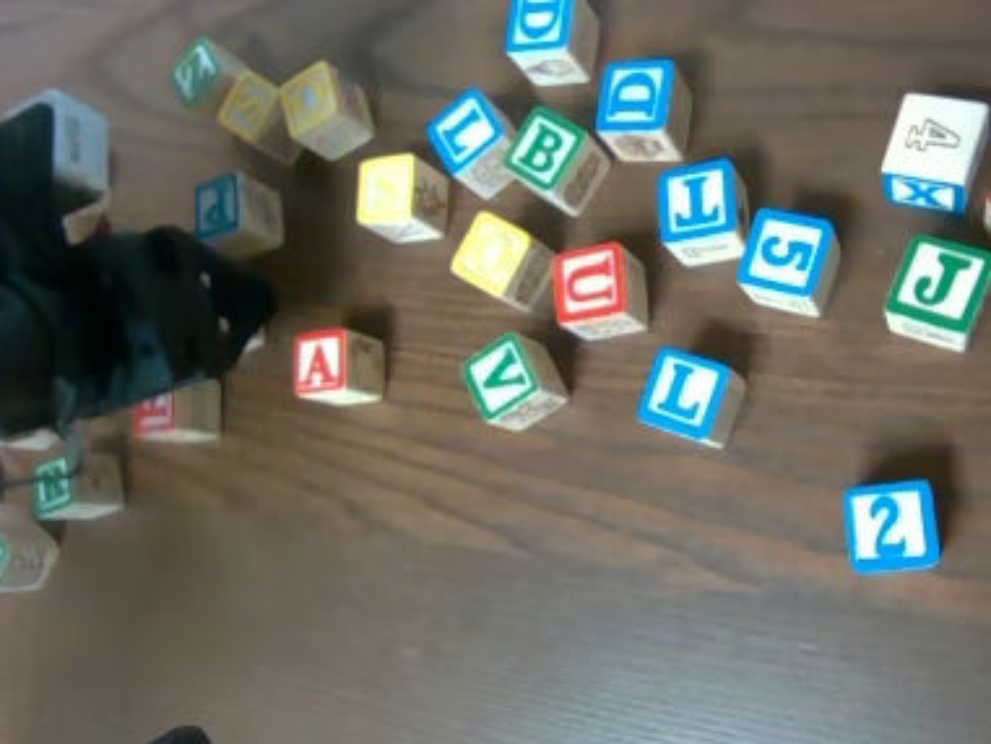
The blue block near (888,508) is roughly 2.9 centimeters across.
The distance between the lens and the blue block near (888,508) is 29.5 centimeters.
